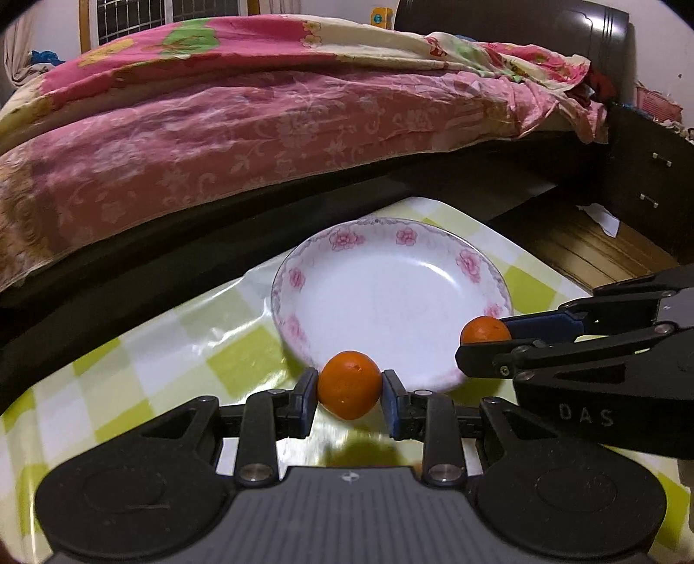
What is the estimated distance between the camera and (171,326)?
0.239 metres

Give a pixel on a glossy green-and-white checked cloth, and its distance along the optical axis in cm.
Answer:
(174, 347), 22.9 cm

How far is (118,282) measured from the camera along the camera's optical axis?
0.220 meters

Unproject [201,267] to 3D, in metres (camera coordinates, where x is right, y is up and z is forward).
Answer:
(-0.132, 0.030, 0.266)

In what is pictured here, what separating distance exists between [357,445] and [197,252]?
0.203 m

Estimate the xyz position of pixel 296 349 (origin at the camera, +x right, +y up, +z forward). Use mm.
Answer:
(-33, -30, 199)

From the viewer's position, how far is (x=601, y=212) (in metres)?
1.007

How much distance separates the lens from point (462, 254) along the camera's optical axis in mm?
276

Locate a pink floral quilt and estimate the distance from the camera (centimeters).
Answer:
(260, 130), 24.7 centimeters

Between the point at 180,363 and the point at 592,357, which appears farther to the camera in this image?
the point at 180,363

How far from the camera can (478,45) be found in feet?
1.764

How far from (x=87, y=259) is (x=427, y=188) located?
396mm

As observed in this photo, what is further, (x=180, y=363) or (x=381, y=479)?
(x=180, y=363)

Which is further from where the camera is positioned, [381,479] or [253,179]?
[253,179]

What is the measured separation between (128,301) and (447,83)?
46.1 cm

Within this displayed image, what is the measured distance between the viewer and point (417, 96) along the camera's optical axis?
1.066ft

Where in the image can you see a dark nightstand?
(651, 182)

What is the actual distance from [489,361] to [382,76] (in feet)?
1.114

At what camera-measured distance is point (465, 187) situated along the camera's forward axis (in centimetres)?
45.3

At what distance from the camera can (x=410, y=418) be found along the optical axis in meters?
0.105
